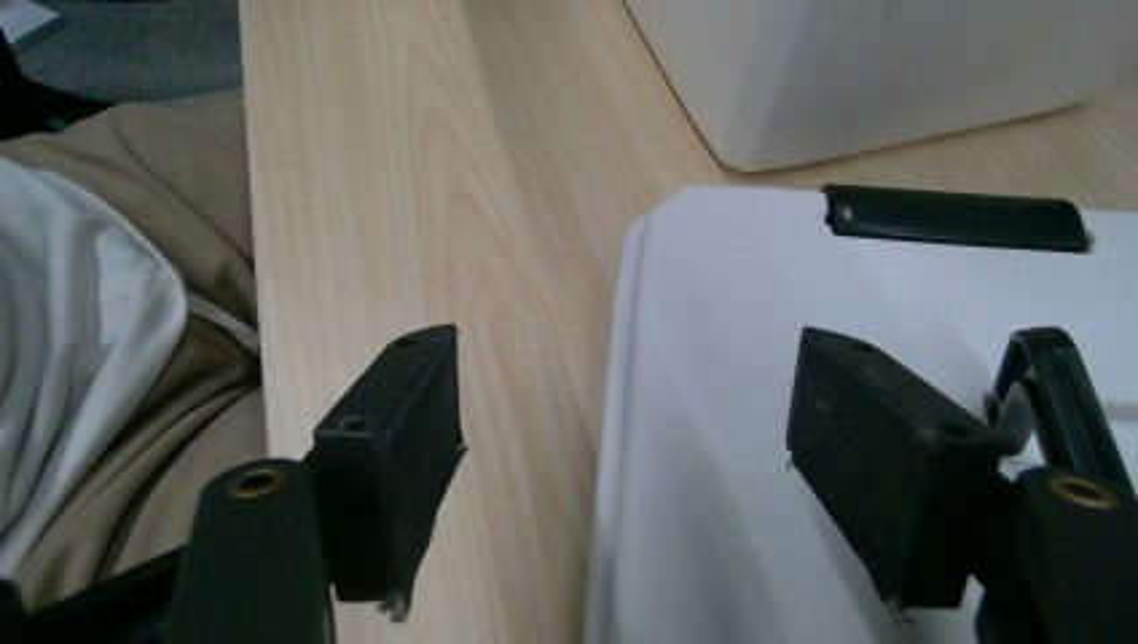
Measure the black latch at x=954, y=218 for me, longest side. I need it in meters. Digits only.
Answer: 0.068
